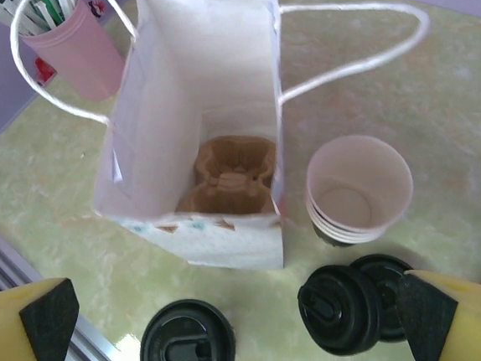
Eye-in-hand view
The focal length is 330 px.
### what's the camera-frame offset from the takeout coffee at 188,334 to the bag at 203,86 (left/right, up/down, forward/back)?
3 mm to the right, 248 mm up, 117 mm forward

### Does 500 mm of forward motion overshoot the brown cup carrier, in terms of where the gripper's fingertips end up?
yes

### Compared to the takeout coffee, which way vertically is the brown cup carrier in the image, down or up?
up

